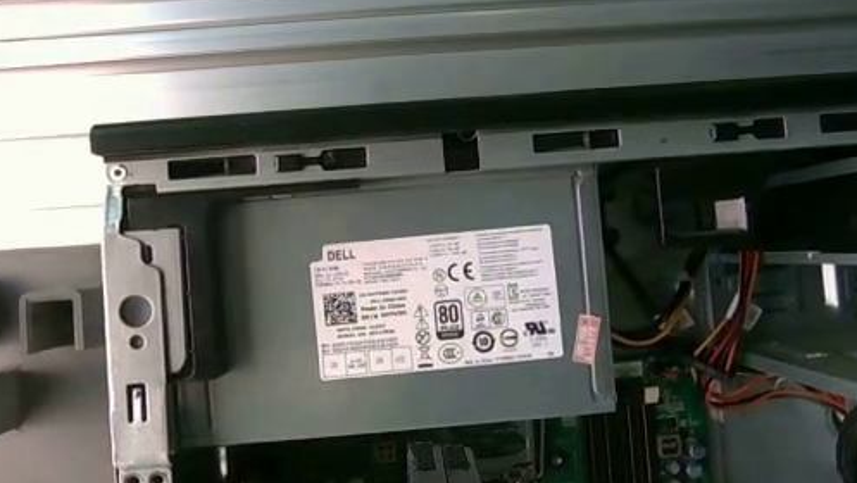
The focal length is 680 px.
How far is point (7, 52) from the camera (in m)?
0.37
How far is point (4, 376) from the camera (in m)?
0.35
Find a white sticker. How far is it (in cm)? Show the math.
Location: (457, 299)
Opposite edges: (316, 313), (556, 291)
Apparent span = √((556 − 316)² + (313 − 291)²) = 241 px
True span ≈ 7.6 cm
Distance from the camera = focal length × true span / apparent span = 680 × 7.6 / 241 = 21.4 cm
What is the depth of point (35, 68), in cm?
37.4
